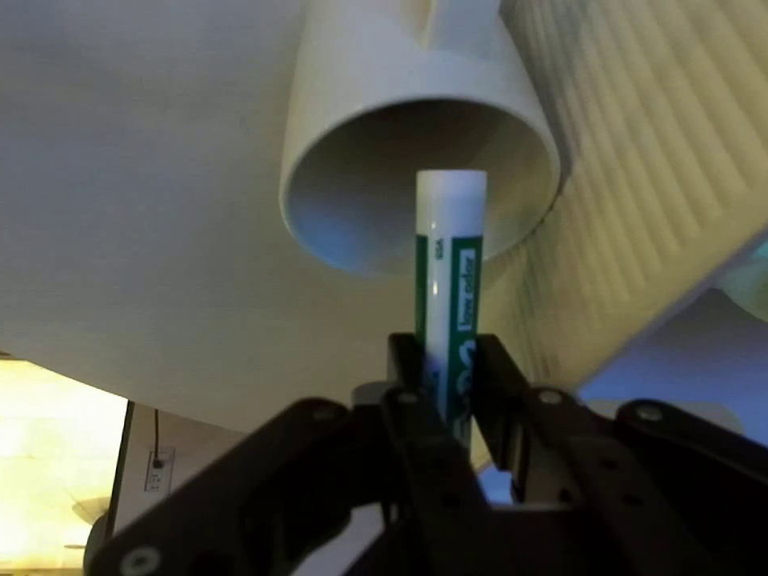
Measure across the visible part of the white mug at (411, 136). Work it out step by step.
Real size ~ 7.2 cm
Edges: (285, 136), (552, 136)
Apparent size = 552 - 285 = 267 px
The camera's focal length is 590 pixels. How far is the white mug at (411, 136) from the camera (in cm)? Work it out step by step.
Depth = focal length * real size / apparent size = 590 * 7.2 / 267 = 15.9 cm
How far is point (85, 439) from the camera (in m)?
2.71
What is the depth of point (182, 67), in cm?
26.1
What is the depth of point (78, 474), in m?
3.11
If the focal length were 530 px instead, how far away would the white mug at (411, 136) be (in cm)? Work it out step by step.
Depth = focal length * real size / apparent size = 530 * 7.2 / 267 = 14.3 cm
